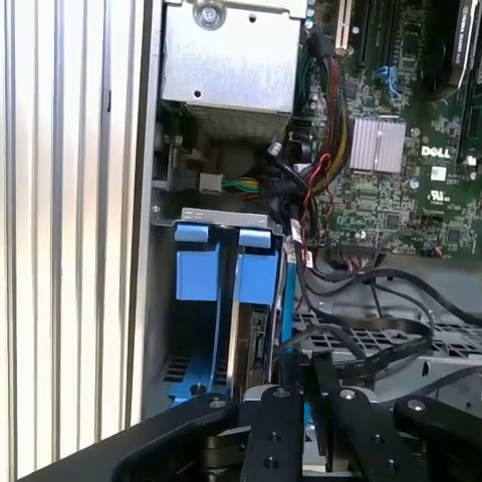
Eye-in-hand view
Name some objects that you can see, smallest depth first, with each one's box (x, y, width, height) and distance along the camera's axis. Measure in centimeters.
silver heatsink: [162, 0, 144, 143]; 18.6 cm
multicolored wire bundle: [299, 32, 52, 199]; 27.3 cm
multicolored wire bundle: [222, 177, 38, 17]; 27.5 cm
blue flat cable: [281, 263, 15, 79]; 28.0 cm
silver heatsink: [349, 116, 57, 57]; 33.1 cm

